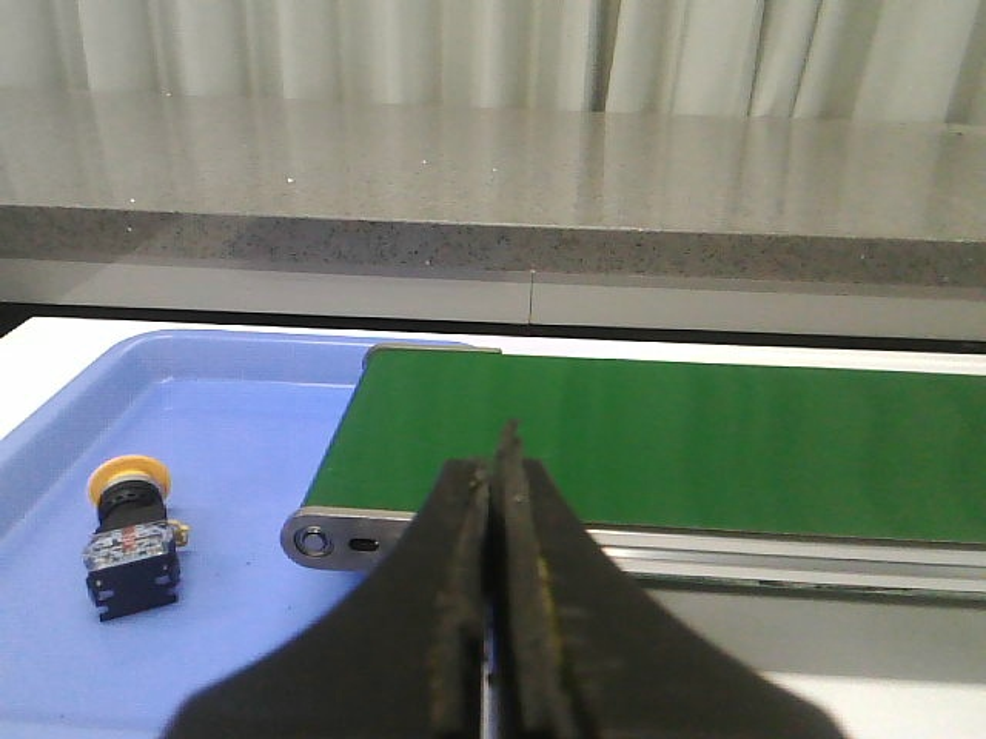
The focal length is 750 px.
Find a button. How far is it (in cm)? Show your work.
Location: (128, 525)
Endpoints: (90, 538), (185, 538)
Apparent span = 185 - 90 = 95 px
Physical span ~ 4.5 cm
Distance from the camera = focal length * physical span / apparent span = 750 * 4.5 / 95 = 35.5 cm
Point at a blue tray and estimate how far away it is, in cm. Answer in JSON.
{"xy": [233, 401], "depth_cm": 51.3}
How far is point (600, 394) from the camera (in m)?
0.40
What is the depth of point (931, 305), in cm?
60.8
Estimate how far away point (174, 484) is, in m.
0.43
